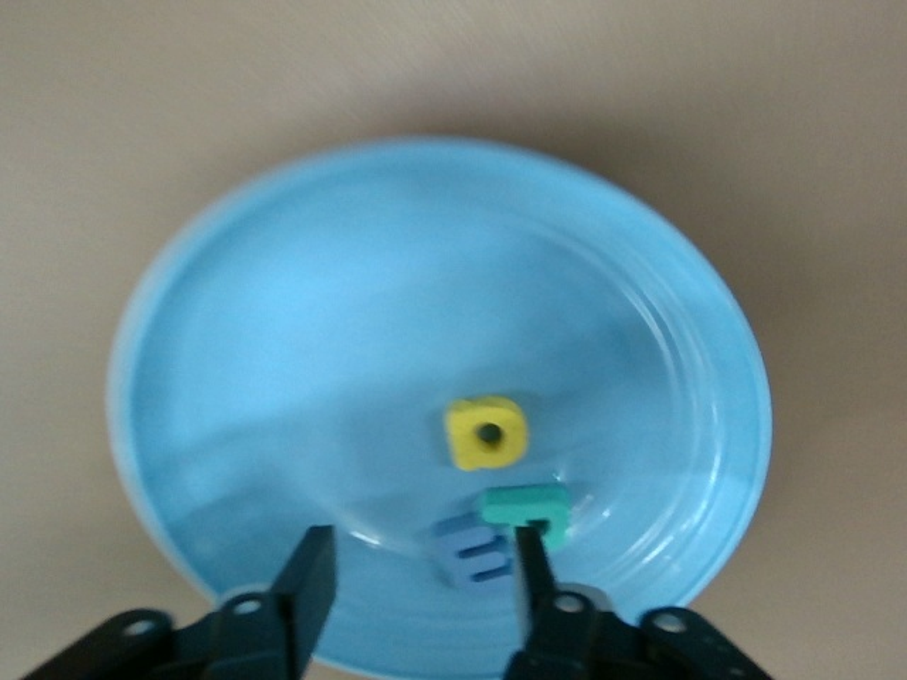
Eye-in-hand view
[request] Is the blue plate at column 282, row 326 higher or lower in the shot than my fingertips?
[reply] In the shot, the blue plate at column 282, row 326 appears higher than the fingertips.
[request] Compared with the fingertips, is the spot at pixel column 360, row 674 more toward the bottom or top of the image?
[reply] The spot at pixel column 360, row 674 is closer to the bottom edge than the fingertips.
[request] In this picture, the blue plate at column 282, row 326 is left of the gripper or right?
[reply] Hmm, left.
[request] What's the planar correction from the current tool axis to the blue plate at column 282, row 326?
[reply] Move 43 mm left and 68 mm up.
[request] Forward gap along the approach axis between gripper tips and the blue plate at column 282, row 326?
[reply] About 10 mm, forward only.
